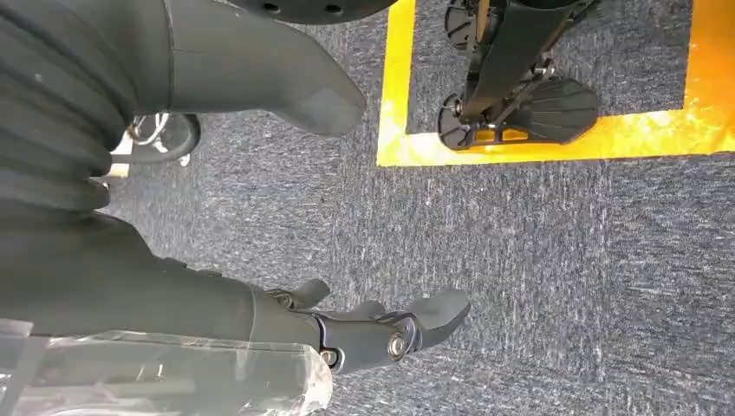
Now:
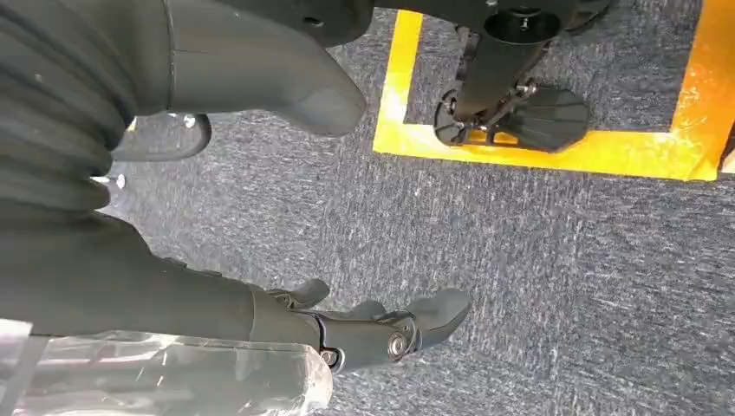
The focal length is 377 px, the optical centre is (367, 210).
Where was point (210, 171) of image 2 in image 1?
[208, 206]
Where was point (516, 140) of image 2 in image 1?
[525, 136]
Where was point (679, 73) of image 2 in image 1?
[682, 49]
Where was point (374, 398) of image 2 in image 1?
out of view
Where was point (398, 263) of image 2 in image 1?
[416, 277]
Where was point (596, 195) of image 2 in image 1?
[617, 180]
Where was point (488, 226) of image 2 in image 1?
[507, 227]
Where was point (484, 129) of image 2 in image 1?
[492, 127]
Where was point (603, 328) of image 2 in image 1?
[647, 319]
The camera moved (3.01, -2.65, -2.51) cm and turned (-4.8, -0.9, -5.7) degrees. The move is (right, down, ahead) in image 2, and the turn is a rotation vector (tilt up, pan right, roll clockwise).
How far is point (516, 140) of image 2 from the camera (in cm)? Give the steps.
Same point in image 1: (525, 136)
Lens distortion: small
With the camera's turn undone = (525, 136) rotated by (4.8, 0.9, 5.7) degrees = (543, 119)
Shift in x = 543 − 516 = 27 px
Pixels from centre = 543 − 367 = 176 px
Depth = (focal length × move right − pixels from centre × move ahead) / shift = (377 × 3.01 − 176 × (-2.51)) / 27 = (1134.77 − (-441.76)) / 27 = 1576.53 / 27 = 58.4 cm
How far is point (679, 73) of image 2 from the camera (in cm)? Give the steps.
Same point in image 1: (682, 49)
Lens distortion: small
With the camera's turn undone = (682, 49) rotated by (4.8, 0.9, 5.7) degrees = (721, 42)
Shift in x = 721 − 679 = 42 px
Pixels from centre = 721 − 367 = 354 px
Depth = (focal length × move right − pixels from centre × move ahead) / shift = (377 × 3.01 − 354 × (-2.51)) / 42 = (1134.77 − (-888.54)) / 42 = 2023.31 / 42 = 48.2 cm
